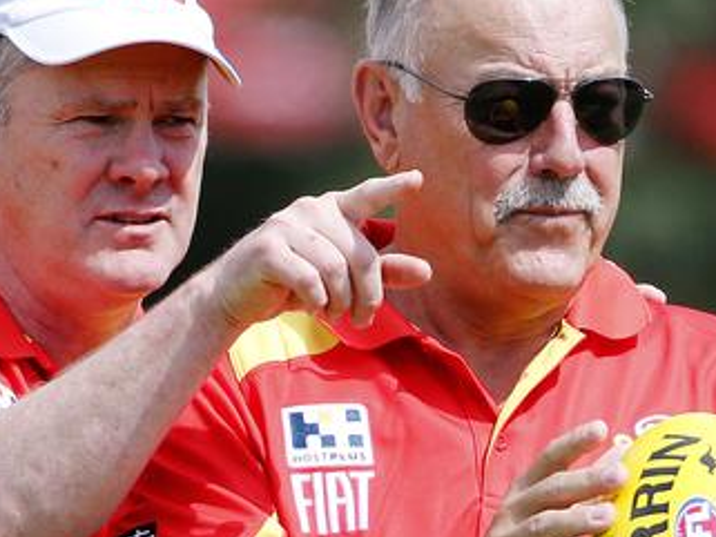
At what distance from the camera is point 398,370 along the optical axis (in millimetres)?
10922

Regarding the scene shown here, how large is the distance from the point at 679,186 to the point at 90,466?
68.2ft

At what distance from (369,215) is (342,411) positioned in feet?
2.34

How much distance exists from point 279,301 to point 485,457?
906 mm

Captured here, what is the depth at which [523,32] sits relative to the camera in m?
10.8

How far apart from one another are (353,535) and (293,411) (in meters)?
0.30

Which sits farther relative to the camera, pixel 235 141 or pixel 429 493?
pixel 235 141

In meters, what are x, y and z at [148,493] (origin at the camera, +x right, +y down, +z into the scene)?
(-0.36, 0.39, 10.66)

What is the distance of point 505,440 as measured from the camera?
35.4 ft

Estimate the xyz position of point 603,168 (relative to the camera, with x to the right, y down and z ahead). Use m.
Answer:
(0.43, -0.18, 10.84)

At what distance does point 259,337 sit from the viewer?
1090 centimetres

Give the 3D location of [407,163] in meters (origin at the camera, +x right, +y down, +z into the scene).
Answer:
(0.09, -0.19, 11.19)

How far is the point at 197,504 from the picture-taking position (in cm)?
1053

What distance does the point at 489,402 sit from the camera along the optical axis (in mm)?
10885

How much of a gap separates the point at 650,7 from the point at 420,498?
19.5 m

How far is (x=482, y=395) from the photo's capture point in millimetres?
10892

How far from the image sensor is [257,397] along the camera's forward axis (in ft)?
35.1

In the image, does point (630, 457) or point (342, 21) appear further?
point (342, 21)

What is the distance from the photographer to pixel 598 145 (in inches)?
426

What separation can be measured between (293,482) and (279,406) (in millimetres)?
209

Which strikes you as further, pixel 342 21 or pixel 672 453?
pixel 342 21
